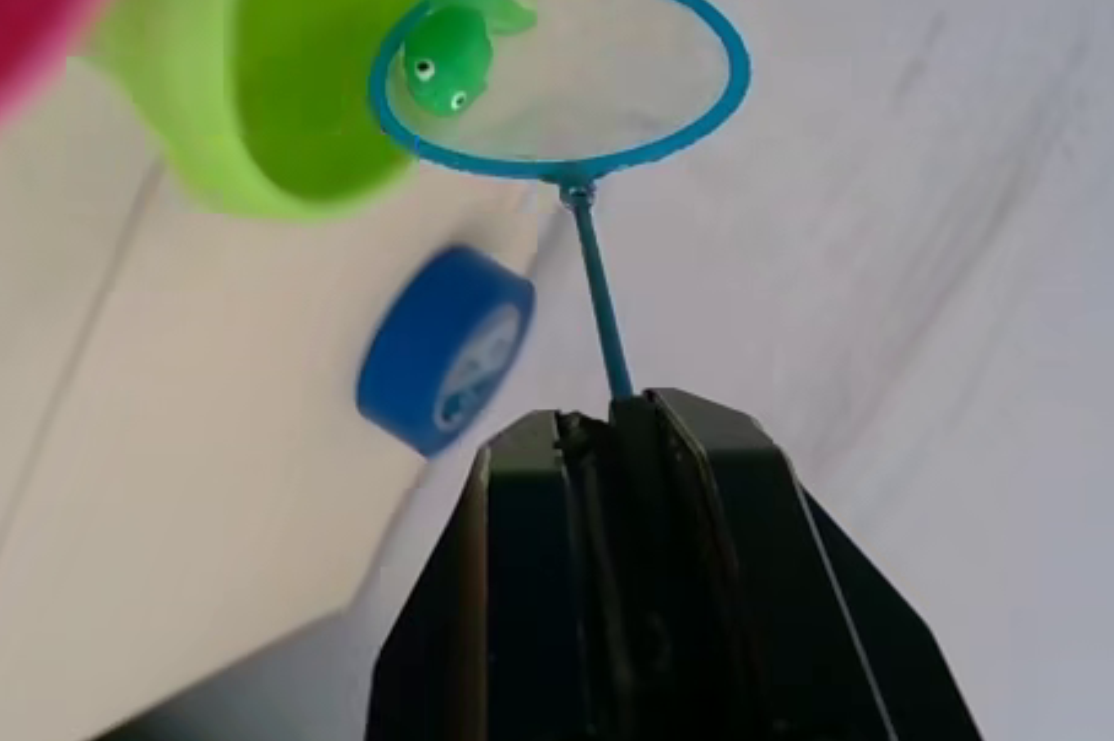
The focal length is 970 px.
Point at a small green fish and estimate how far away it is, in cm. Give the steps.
Position in the image: (447, 55)
Endpoints: (413, 27), (527, 12)
Size in pixels = √((527 - 413)² + (27 - 12)²) = 115 px
True size ≈ 2.5 cm
Depth = focal length × true size / size in pixels = 970 × 2.5 / 115 = 21.1 cm
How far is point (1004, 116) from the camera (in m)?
0.625
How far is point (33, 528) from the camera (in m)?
0.365
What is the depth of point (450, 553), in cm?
6.9
